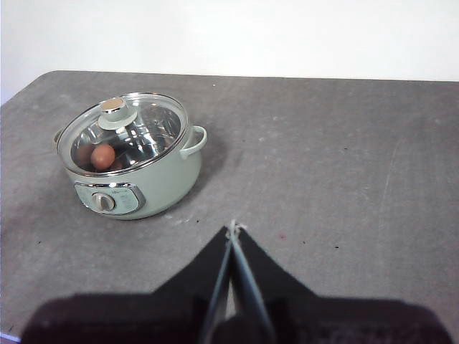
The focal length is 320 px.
<question>Quick one: is the pot under 50 centimetres wide? Return a boolean.</question>
<answer>True</answer>
